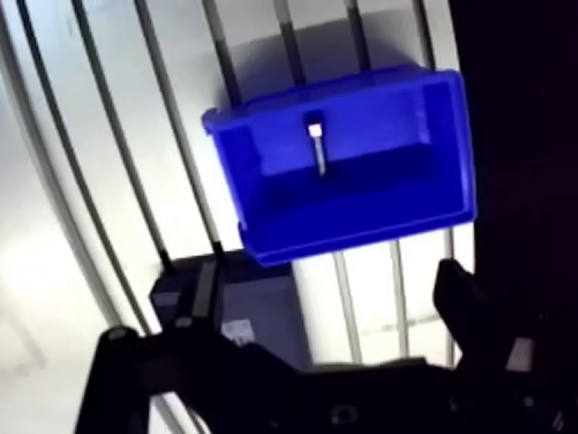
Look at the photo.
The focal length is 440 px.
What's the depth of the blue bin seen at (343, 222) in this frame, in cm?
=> 30.8 centimeters
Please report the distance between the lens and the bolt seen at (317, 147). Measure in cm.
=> 32.6 centimeters
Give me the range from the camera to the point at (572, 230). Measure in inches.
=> 55.9 inches
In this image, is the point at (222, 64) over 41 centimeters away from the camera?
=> no
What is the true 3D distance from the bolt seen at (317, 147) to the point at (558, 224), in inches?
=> 57.4 inches
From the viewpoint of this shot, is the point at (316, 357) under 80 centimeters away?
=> yes
